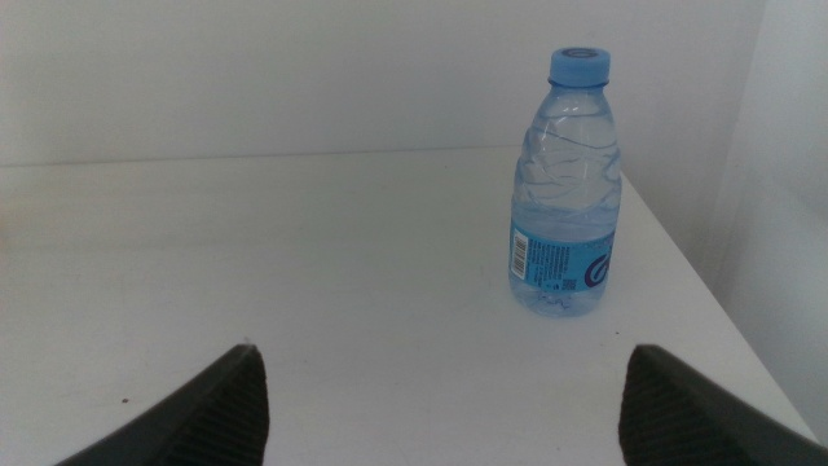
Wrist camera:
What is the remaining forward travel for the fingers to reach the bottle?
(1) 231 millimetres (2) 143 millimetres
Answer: (1)
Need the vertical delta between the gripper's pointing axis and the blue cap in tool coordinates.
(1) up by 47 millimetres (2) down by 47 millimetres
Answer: (1)
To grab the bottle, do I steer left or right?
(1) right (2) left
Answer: (1)
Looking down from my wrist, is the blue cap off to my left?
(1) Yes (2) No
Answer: (2)
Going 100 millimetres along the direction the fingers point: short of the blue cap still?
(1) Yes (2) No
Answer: (1)
